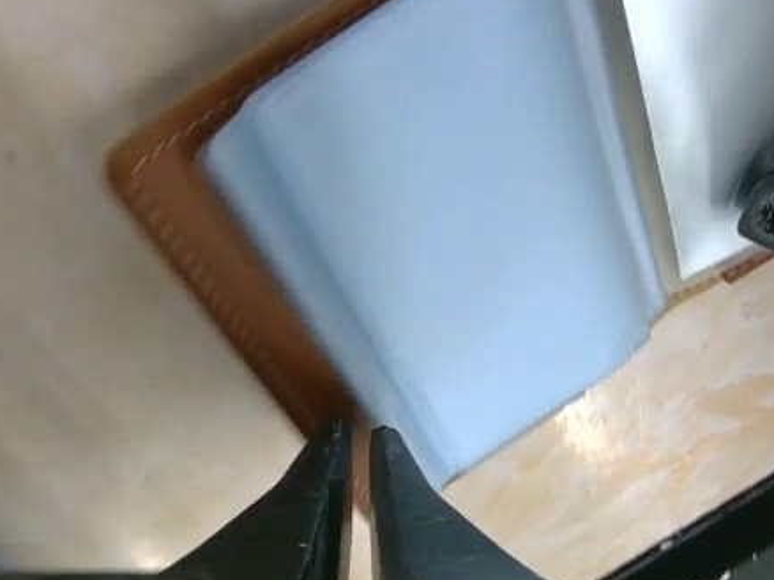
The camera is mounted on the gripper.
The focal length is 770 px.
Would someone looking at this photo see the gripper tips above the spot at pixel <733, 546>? yes
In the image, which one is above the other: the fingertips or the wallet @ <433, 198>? the wallet @ <433, 198>
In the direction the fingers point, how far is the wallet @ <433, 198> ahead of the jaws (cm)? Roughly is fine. 3
